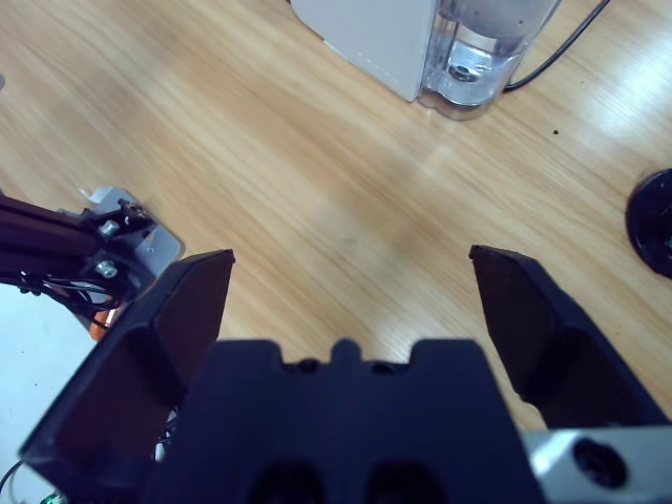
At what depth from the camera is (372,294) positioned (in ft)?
1.012

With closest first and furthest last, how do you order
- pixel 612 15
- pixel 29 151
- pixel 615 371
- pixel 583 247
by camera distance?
pixel 615 371, pixel 583 247, pixel 612 15, pixel 29 151

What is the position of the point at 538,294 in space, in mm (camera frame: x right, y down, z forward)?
(49, 7, 80)

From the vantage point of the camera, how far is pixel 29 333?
13.35 inches

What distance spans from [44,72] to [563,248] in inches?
25.07

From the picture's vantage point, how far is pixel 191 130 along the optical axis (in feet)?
1.134

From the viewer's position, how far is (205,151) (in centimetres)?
34.1

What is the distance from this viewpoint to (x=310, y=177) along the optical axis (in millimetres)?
327

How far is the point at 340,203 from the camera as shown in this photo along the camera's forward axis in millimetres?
322

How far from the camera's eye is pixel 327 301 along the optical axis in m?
0.311

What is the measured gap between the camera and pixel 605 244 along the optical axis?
0.965 ft

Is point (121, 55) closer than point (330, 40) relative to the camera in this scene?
No

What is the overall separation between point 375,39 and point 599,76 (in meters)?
0.236

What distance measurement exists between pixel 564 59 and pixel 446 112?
139mm

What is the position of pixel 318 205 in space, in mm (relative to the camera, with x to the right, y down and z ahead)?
(-27, -64, 323)

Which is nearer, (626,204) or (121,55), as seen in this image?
(626,204)

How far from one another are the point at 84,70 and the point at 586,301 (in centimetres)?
61.4

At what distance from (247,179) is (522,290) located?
12.08 inches

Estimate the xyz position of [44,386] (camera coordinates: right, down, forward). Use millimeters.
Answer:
(-328, 130, 330)

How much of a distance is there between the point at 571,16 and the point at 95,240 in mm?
536

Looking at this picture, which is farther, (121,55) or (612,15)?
(121,55)

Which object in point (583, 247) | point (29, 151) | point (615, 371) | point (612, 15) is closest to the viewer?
point (615, 371)

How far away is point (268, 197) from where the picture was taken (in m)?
0.328
